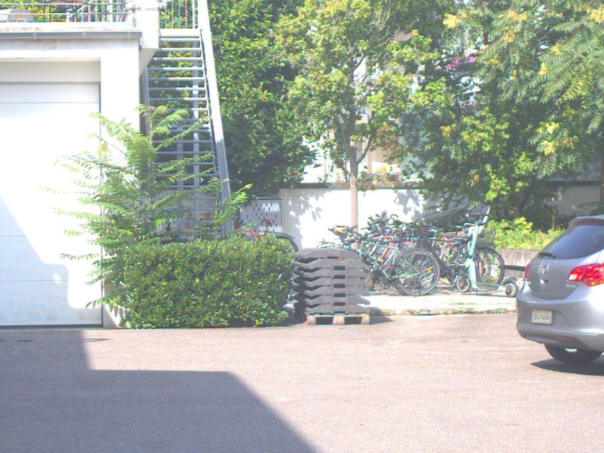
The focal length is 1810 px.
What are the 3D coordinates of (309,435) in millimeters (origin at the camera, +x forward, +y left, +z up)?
(12363, -56, -1414)

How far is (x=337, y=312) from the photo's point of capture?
2308cm

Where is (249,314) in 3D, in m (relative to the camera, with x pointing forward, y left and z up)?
(22.60, 0.65, -1.09)

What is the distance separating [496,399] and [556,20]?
57.3 feet

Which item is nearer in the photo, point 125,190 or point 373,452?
point 373,452

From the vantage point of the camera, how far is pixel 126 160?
79.7 feet

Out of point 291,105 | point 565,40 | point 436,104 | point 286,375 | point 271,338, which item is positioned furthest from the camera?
point 291,105

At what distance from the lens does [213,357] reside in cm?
1861

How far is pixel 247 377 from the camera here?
1633 cm

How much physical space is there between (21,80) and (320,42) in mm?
7527

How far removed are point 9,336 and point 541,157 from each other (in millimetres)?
13455

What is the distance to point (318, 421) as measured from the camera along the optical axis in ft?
42.9

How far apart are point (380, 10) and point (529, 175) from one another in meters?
4.22

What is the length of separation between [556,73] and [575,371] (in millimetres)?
14366

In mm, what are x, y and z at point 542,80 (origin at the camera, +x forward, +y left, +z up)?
(31115, -4094, 2468)

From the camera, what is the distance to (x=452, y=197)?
33.7m

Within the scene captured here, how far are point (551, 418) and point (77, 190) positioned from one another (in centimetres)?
1272

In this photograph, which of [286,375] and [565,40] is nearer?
[286,375]

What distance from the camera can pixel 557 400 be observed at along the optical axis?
48.1 feet

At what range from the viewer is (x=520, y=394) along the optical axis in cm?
1513

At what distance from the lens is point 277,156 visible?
35104mm

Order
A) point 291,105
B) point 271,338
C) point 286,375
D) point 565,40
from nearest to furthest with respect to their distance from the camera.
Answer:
point 286,375
point 271,338
point 565,40
point 291,105

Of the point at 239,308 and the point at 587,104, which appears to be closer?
the point at 239,308
